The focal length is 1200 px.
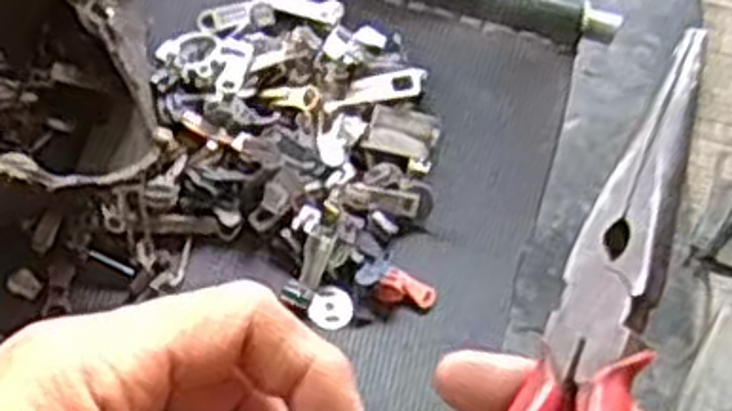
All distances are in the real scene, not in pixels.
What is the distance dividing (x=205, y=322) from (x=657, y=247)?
109mm

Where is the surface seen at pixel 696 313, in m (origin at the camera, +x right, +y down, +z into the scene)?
(0.194, 0.064, 0.748)

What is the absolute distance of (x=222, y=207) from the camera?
0.503m

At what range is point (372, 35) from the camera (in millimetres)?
528

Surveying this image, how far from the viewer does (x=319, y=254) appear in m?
0.506

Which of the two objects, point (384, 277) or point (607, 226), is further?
point (384, 277)

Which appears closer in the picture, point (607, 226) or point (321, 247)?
point (607, 226)

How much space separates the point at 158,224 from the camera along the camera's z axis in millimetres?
492

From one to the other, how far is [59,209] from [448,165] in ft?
0.561

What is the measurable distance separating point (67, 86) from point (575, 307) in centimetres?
26.3

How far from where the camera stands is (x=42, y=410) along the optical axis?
0.835ft

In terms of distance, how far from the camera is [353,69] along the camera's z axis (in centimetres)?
51.8

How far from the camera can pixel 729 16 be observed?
807mm

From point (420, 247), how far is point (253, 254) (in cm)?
7.4

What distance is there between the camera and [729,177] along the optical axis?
78.1 cm

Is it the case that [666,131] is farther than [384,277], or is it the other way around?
[384,277]

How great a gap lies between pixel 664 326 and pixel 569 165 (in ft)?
0.364

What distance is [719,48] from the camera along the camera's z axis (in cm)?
80.2

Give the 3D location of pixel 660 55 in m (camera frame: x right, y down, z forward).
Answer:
(0.180, -0.093, 0.772)

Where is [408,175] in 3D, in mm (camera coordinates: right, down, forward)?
(18, -13, 523)

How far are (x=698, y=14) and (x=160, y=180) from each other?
1.448ft
